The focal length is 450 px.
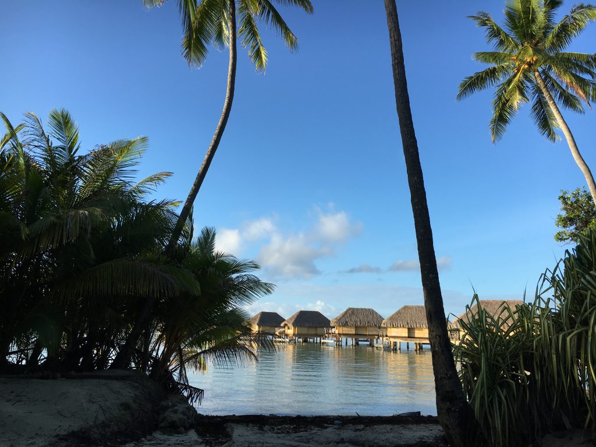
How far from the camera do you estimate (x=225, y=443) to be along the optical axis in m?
6.31

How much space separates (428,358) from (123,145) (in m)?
35.2

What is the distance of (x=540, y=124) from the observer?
60.4 ft

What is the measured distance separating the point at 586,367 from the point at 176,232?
7.39 metres

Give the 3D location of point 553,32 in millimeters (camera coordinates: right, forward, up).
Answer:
(9204, 16141, 6879)

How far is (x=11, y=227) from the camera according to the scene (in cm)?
650

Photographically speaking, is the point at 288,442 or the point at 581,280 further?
the point at 288,442

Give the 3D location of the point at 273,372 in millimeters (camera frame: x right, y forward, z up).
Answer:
(-1254, 22734, -7537)

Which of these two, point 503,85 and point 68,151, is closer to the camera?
point 68,151

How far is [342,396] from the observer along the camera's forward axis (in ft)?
49.9

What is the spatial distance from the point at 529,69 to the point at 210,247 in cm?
1412

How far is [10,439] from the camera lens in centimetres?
509

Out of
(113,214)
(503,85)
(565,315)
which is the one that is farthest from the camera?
(503,85)

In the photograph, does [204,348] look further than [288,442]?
Yes

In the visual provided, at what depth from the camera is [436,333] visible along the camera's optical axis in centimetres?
555

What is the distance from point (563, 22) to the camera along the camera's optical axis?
16.3 m

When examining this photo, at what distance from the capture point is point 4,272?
698 centimetres

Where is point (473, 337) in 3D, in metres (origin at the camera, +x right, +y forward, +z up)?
(2.08, 5.31, -1.35)

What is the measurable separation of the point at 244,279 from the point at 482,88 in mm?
14434

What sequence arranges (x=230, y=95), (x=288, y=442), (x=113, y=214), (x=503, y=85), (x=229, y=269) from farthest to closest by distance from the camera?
(x=503, y=85)
(x=230, y=95)
(x=229, y=269)
(x=113, y=214)
(x=288, y=442)

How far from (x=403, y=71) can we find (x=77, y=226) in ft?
17.0

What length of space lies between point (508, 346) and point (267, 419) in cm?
512

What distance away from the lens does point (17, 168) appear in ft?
25.8
